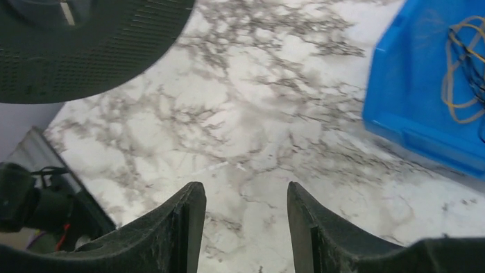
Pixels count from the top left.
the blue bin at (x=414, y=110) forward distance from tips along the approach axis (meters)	0.156
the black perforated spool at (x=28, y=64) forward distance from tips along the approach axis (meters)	0.073
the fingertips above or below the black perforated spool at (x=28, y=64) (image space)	below
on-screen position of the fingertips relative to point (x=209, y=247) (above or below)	above
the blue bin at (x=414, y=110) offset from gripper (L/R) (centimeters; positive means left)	-17.4
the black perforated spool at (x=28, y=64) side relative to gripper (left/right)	left
